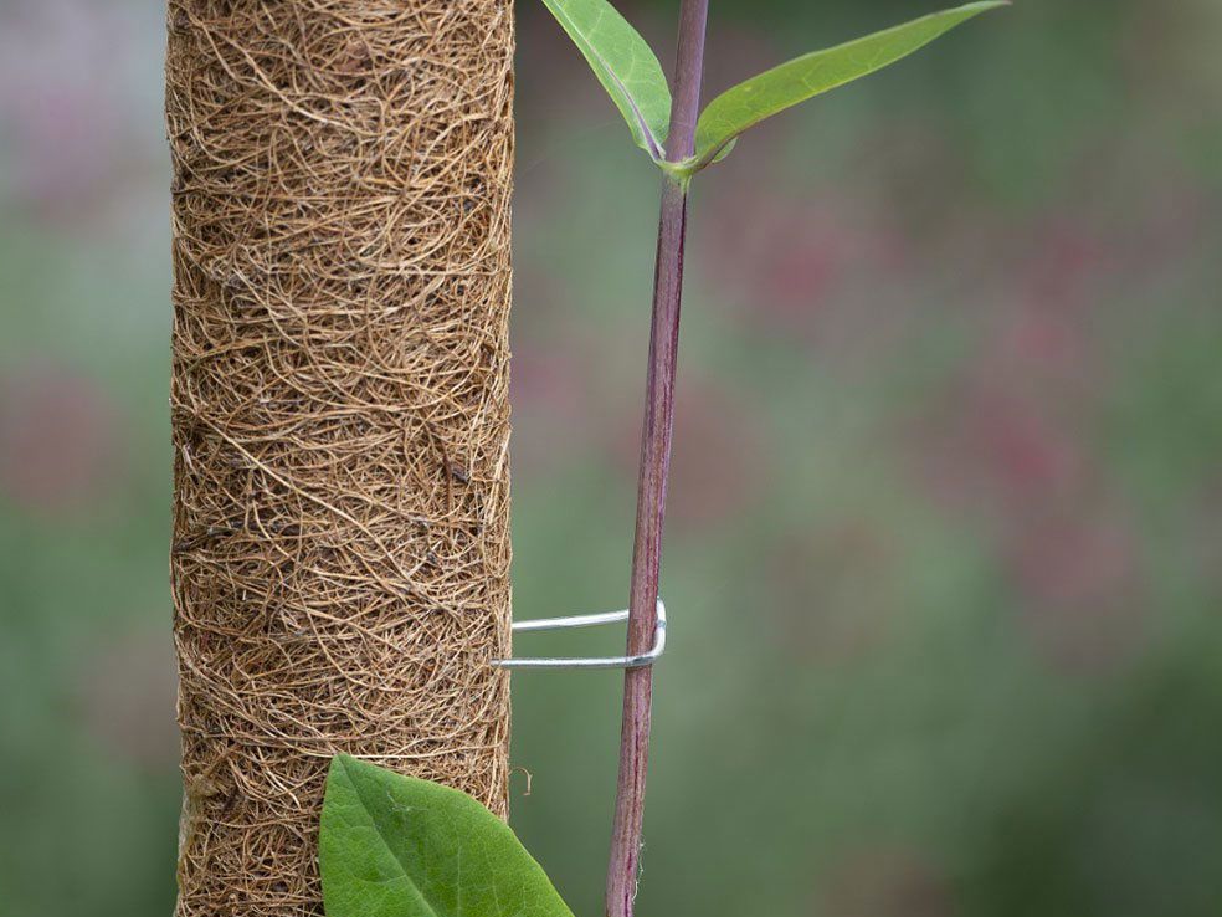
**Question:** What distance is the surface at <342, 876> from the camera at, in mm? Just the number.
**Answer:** 288

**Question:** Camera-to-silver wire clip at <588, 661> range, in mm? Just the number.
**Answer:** 284

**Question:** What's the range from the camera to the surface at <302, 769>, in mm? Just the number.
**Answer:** 292

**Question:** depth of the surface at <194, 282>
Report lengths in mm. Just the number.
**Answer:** 291

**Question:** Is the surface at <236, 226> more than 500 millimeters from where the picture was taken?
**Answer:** No.

